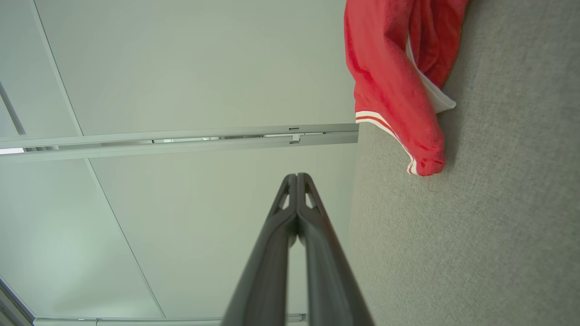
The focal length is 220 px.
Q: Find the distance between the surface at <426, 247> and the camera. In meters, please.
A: The surface at <426, 247> sits about 0.193 meters away.
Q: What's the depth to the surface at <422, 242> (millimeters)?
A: 198 millimeters.
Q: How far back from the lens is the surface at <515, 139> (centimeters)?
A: Depth: 11.5 centimeters.
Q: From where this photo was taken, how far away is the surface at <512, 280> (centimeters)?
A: Maybe 12.1 centimeters.
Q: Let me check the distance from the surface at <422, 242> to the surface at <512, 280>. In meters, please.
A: Roughly 0.078 meters in a straight line.
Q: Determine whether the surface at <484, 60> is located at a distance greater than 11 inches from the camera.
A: no
